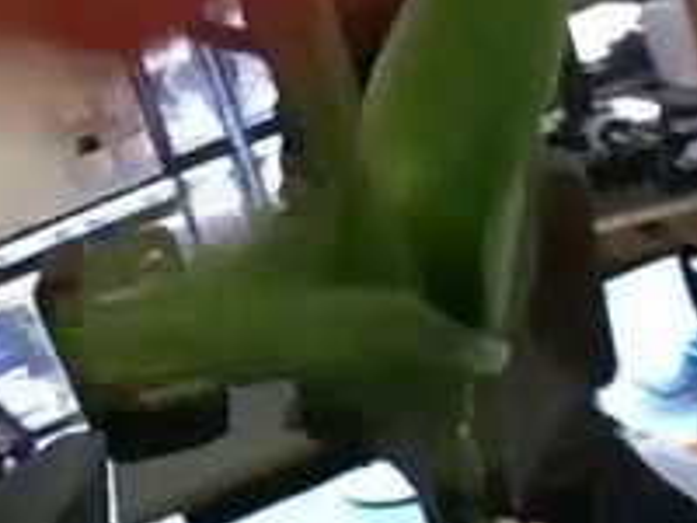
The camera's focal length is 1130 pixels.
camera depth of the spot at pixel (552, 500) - 30 inches.
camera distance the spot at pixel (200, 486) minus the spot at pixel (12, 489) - 40 inches.
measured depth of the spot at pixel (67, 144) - 126 inches.
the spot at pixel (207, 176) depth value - 133 inches.
